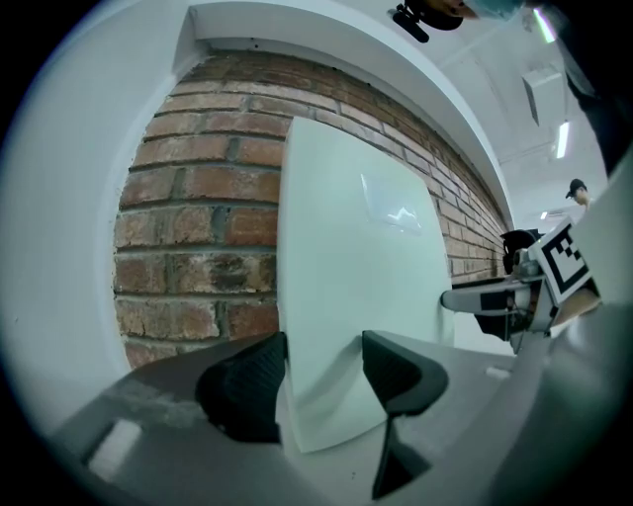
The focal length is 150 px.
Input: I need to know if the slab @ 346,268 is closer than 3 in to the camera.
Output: No.
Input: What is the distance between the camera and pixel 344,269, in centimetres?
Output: I'd estimate 10.3 cm.
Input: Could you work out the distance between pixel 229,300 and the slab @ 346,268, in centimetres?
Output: approx 14.3 cm
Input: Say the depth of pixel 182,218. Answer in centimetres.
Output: Roughly 14.1 cm from the viewpoint.
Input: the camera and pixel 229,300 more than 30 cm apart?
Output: No.
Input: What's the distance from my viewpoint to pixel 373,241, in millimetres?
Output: Its depth is about 115 mm.
